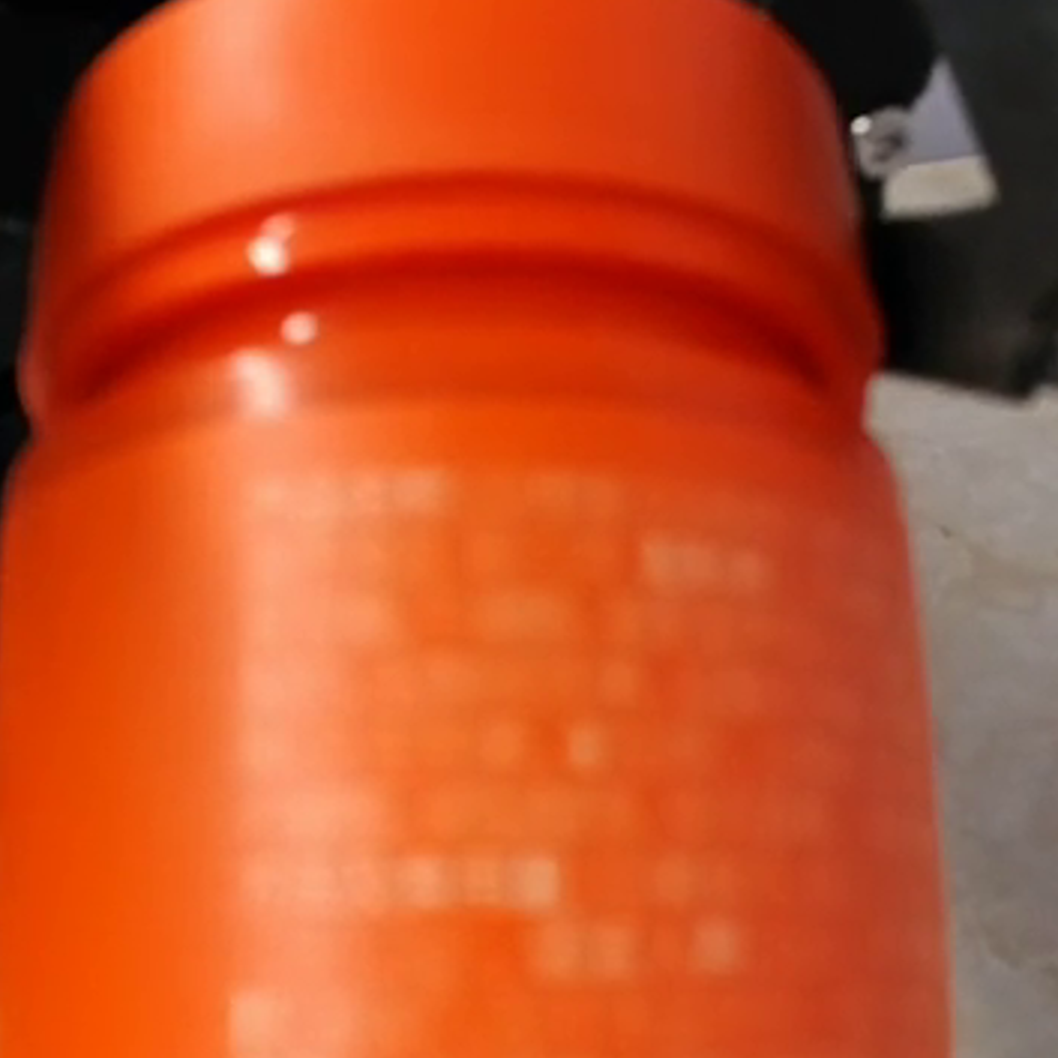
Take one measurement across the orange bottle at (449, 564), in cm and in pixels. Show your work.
Real span ≈ 4.5 cm
Edge pixels: (1, 564), (903, 564)
Span in the image = 903 - 1 = 902 px
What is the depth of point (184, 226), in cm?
7.1
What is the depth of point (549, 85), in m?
0.069
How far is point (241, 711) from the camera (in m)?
0.061
